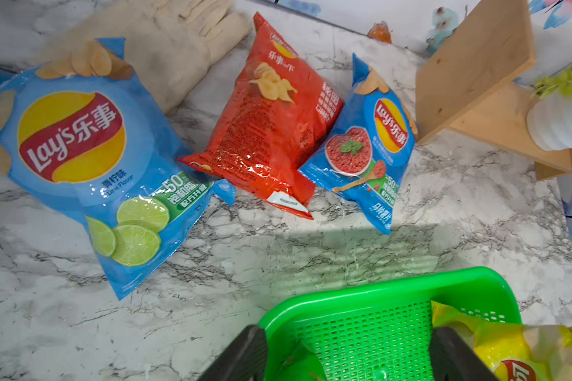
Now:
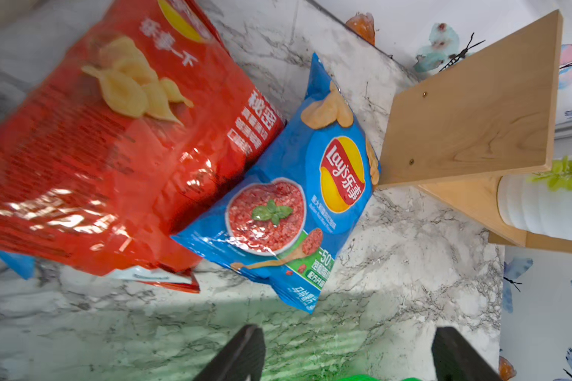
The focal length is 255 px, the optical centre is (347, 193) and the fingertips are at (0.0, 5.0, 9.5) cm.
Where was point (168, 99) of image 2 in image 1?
[286, 89]
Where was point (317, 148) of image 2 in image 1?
[369, 106]
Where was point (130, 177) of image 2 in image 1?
[275, 133]
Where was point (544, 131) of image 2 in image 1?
[525, 38]
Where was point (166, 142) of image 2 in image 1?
[288, 113]
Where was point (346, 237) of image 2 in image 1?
[402, 173]
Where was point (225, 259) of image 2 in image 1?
[329, 184]
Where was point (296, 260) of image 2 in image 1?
[371, 180]
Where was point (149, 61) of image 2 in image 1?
[275, 71]
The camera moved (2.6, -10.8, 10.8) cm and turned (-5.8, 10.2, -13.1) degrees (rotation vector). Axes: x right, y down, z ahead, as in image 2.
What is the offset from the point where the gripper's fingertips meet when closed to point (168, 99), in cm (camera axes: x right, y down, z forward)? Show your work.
Match in image 1: (286, 89)
Lens distortion: small
Without the rotation = (286, 89) rotated by (5.8, -10.2, 13.1) degrees = (263, 33)
Parallax in x = 263 - 168 = 95 px
Pixels from centre = 263 - 347 = -84 px
Depth = (focal length * move right - pixels from centre * move ahead) / parallax = (255 * 2.6 - (-84) * 10.8) / 95 = (663 - (-907.2)) / 95 = 1570.2 / 95 = 16.5 cm
Right of the camera: about -11.6 cm
Down from the camera: about -5.7 cm
From the fingertips = (right, down, depth) - fingertips = (-11.6, -5.7, 16.5) - (0.0, 5.0, 9.5) = (-11.6, -10.7, 7.0) cm
Is that point where the fingertips would close? no
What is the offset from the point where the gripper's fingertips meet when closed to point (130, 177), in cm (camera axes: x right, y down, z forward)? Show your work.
Match in image 1: (275, 133)
Lens distortion: small
Without the rotation = (275, 133) rotated by (5.8, -10.2, 13.1) degrees = (240, 78)
Parallax in x = 240 - 130 = 110 px
Pixels from centre = 240 - 347 = -107 px
Depth = (focal length * move right - pixels from centre * move ahead) / parallax = (255 * 2.6 - (-107) * 10.8) / 110 = (663 - (-1155.6)) / 110 = 1818.6 / 110 = 16.5 cm
Right of the camera = (x - centre x) * depth / focal length = (130 - 347) * 16.5 / 255 = -14.0 cm
Down from the camera = (y - centre y) * depth / focal length = (177 - 193) * 16.5 / 255 = -1.0 cm
From the fingertips = (right, down, depth) - fingertips = (-14.0, -1.0, 16.5) - (0.0, 5.0, 9.5) = (-14.0, -6.0, 7.0) cm
Is that point where the fingertips would close? no
